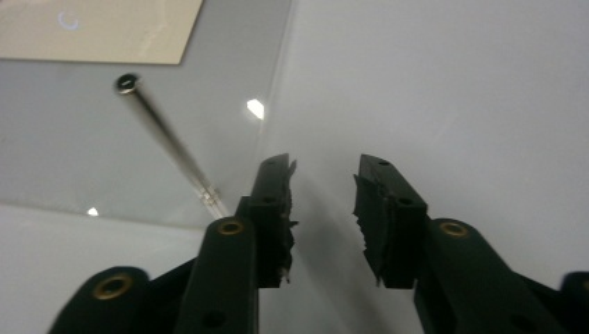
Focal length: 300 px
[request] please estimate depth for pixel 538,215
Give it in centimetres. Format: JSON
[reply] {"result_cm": 12.6}
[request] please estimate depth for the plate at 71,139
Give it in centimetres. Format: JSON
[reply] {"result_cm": 14.9}
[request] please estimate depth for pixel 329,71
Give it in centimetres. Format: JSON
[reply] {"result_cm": 16.6}
